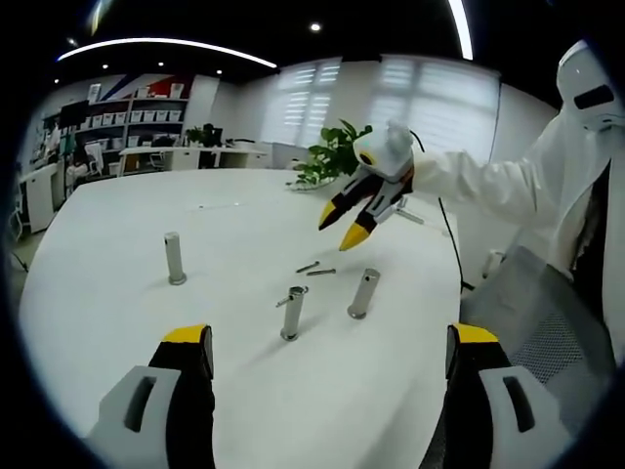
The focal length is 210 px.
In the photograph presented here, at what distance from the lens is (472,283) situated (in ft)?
6.311

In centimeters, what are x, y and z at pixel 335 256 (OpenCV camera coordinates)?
(1.9, 3.3, 38.8)

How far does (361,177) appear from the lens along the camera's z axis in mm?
320

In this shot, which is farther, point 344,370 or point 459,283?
point 459,283

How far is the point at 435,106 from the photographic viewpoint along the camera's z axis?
6.015 ft

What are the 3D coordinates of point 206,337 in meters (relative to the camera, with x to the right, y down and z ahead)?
(-0.061, 0.051, 0.084)

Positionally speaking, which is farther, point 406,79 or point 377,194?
point 406,79

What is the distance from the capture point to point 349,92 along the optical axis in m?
2.437

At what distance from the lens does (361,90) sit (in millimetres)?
2318

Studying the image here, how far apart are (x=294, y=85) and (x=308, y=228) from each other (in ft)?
12.385

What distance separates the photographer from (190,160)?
2.158 m

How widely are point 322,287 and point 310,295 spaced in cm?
2.9

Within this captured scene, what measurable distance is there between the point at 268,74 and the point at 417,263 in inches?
192.48

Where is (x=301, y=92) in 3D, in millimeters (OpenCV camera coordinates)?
(-424, -2547, 2928)

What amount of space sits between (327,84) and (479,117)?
7.511ft

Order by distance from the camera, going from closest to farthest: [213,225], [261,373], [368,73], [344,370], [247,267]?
1. [261,373]
2. [344,370]
3. [247,267]
4. [213,225]
5. [368,73]

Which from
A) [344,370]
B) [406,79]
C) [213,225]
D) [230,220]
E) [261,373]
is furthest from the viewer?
[406,79]

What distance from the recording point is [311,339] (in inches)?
7.90

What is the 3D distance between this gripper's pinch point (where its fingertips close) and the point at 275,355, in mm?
93

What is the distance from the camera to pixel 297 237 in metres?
0.421

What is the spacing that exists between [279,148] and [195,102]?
3.904 m

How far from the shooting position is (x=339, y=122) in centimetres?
263.1

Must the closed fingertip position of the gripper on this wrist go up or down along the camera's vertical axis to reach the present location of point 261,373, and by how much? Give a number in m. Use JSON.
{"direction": "down", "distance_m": 0.061}

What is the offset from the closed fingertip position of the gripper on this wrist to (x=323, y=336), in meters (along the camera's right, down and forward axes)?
(-0.006, 0.049, 0.093)

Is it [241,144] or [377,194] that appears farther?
[241,144]

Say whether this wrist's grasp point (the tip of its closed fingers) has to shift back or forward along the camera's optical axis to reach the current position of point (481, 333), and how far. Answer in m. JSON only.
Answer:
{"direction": "back", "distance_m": 0.039}

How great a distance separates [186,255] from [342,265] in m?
0.265
